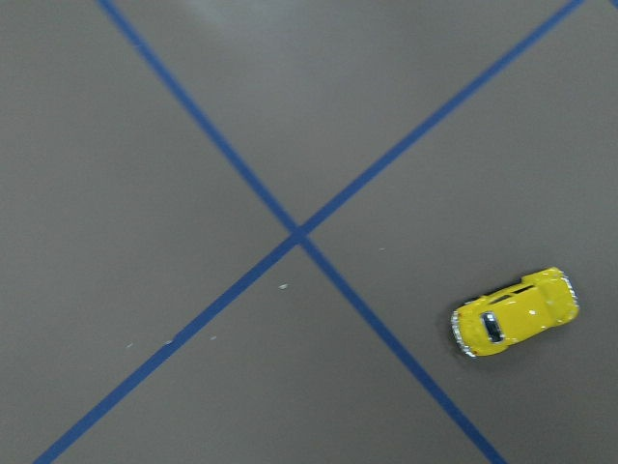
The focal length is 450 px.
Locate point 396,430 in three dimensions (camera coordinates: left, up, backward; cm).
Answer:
(-7.4, -16.7, -38.1)

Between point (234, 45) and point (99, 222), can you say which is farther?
point (234, 45)

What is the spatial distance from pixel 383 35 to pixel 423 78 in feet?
0.18

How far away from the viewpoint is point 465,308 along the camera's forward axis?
396mm

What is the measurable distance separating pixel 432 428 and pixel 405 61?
334mm

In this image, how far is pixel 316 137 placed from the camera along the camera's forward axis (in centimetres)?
41.0

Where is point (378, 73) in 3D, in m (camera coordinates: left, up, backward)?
(-0.065, 0.151, -0.424)

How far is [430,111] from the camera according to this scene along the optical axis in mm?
423

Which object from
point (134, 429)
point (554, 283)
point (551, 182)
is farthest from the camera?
point (551, 182)

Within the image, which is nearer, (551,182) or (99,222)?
(99,222)

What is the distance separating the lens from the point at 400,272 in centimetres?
40.0

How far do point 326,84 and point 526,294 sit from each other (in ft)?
0.86

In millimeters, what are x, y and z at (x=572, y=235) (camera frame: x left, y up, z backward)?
(-246, -1, -418)

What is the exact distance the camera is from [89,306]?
0.38 m

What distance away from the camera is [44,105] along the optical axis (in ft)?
1.29

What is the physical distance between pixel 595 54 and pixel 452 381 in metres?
0.35

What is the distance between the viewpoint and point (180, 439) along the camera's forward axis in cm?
36.6

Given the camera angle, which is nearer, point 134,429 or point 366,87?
point 134,429

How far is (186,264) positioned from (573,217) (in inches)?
14.06

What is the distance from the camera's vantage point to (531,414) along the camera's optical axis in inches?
15.43

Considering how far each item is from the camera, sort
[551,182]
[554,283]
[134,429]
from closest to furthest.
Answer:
1. [134,429]
2. [554,283]
3. [551,182]

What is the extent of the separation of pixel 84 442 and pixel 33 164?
0.24m

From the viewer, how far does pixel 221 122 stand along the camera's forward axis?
0.41 meters
